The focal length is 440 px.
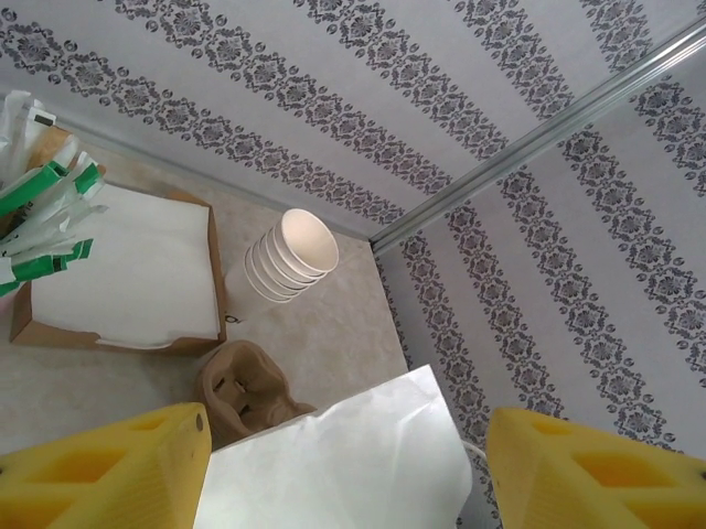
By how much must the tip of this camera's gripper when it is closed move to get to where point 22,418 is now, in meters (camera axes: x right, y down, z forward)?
(-0.295, 0.103, 0.297)

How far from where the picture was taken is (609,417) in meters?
0.706

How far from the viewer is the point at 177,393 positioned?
1.669ft

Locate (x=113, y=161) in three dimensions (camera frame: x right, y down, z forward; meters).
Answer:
(-0.324, -0.149, 0.599)

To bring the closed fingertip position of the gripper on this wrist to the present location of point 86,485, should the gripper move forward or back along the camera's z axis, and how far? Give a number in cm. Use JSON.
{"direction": "back", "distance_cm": 3.4}

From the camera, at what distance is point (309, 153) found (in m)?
0.771

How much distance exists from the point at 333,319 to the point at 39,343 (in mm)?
466

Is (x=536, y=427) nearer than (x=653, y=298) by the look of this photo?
Yes

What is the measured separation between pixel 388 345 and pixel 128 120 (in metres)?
0.608

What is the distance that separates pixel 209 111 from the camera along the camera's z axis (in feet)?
2.102

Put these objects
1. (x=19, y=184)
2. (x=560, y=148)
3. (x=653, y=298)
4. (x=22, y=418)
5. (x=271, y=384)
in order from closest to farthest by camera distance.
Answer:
(x=19, y=184) < (x=22, y=418) < (x=271, y=384) < (x=653, y=298) < (x=560, y=148)

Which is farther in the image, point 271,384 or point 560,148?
point 560,148

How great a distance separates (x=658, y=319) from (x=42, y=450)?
32.57 inches

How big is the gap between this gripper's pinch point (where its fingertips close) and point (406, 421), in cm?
16.4

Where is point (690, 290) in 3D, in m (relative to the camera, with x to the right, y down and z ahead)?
(0.535, 0.035, 0.666)

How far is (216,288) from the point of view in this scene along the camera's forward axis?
565mm

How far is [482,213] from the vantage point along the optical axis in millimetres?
927

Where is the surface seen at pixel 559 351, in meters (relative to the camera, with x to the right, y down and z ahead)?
(0.386, 0.149, 0.776)

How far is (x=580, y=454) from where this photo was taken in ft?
0.229

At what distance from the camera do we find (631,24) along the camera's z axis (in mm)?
682

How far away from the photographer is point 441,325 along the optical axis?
94.5 centimetres

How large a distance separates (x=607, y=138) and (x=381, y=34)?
0.476m

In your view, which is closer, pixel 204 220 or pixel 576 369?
pixel 204 220

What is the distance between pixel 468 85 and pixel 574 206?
11.97 inches

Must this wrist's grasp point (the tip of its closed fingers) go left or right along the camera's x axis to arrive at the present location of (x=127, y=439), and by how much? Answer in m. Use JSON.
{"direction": "left", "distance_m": 0.038}

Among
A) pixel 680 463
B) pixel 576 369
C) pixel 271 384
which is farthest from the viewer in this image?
pixel 576 369

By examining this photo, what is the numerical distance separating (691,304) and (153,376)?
775 millimetres
